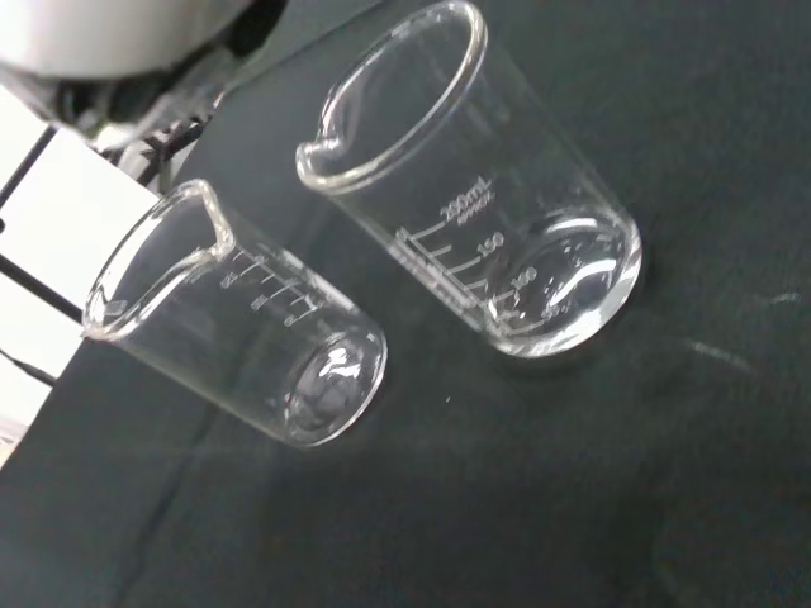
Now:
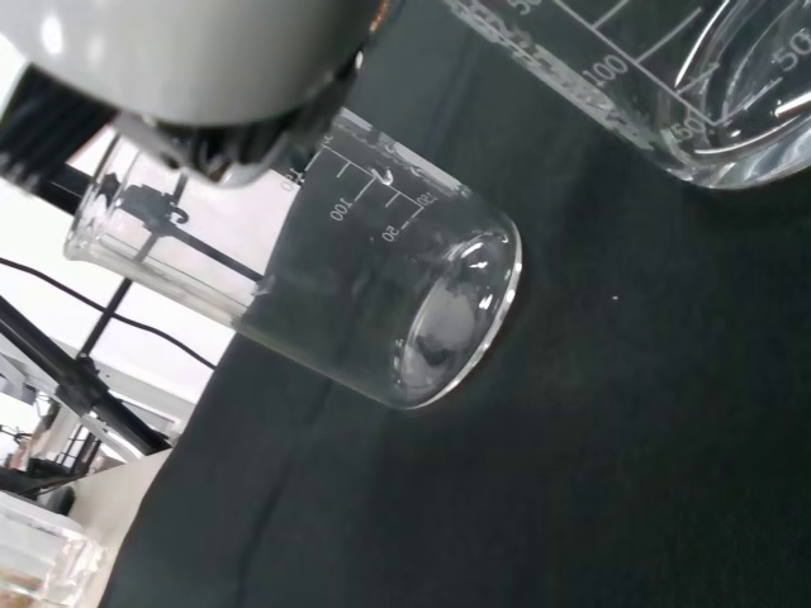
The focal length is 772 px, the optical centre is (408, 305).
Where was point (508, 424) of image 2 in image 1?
[378, 466]
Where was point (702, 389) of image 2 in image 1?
[494, 461]
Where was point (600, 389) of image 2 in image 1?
[438, 452]
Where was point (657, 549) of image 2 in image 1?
[467, 541]
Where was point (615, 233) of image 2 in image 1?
[449, 357]
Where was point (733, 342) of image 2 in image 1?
[510, 439]
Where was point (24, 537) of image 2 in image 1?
out of view
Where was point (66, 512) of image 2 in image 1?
out of view
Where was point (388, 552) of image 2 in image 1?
[286, 542]
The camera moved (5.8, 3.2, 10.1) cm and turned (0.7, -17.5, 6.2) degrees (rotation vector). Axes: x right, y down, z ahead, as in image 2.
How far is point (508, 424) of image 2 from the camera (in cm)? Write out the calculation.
Match in image 1: (378, 466)
Lens distortion: small
Without the rotation = (378, 466) rotated by (-0.7, 17.5, -6.2) degrees = (638, 472)
Shift in x = 638 - 508 = 130 px
Pixels from centre = 638 - 408 = 230 px
Depth = (focal length · move right - pixels from centre · move ahead) / shift = (772 · 5.8 - 230 · 10.1) / 130 = (4477.6 - 2323) / 130 = 2154.6 / 130 = 16.6 cm
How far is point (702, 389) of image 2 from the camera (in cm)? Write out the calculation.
Match in image 1: (494, 461)
Lens distortion: small
Without the rotation = (494, 461) rotated by (-0.7, 17.5, -6.2) degrees = (769, 461)
Shift in y = 461 - 389 = 72 px
Pixels from centre = 461 - 305 = 156 px
Depth = (focal length · move down - pixels from centre · move ahead) / shift = (772 · 3.2 - 156 · 10.1) / 72 = (2470.4 - 1575.6) / 72 = 894.8 / 72 = 12.4 cm
